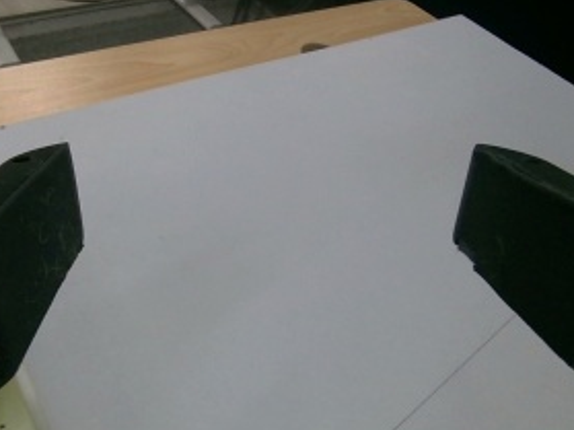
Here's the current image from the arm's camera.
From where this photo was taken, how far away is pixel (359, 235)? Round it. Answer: Roughly 32 cm
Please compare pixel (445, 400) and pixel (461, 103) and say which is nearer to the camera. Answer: Pixel (445, 400)
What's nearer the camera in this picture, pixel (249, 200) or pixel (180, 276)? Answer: Pixel (180, 276)
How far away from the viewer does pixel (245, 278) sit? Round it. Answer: Roughly 27 cm
